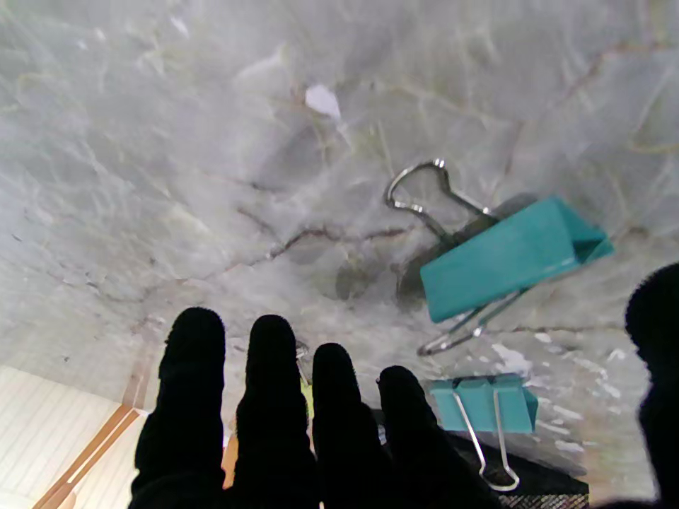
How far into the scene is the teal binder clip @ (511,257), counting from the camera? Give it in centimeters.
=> 10.7 cm
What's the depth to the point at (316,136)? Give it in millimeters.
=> 107 mm
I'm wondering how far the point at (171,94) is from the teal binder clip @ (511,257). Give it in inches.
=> 4.1 in
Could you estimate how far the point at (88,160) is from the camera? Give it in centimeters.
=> 14.0 cm
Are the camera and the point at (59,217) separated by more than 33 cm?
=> no
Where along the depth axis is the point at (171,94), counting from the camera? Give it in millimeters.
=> 109 mm
